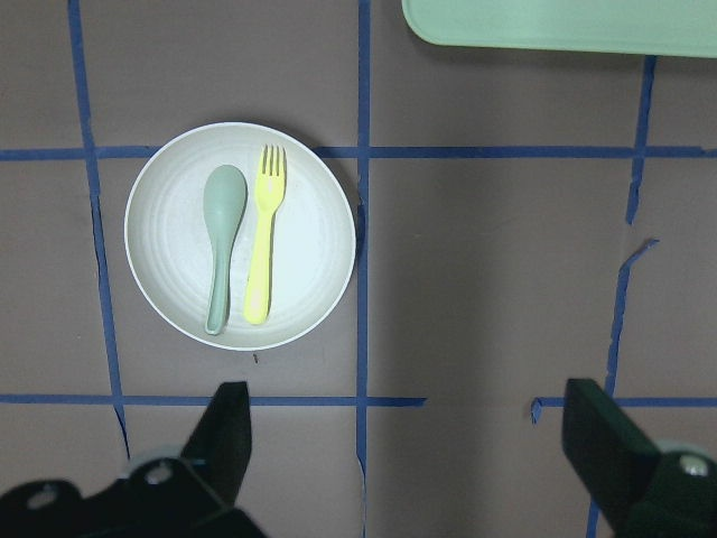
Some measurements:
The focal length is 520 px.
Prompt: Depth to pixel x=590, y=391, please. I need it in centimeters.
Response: 13.3 cm

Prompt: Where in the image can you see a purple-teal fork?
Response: This photo doesn't show any purple-teal fork.

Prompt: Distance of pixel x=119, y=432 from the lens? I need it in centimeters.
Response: 51.8 cm

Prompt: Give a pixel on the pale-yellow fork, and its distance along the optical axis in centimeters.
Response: x=261, y=242, 46.1 cm

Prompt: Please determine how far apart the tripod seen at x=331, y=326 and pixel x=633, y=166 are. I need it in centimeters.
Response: I don't see a tripod.

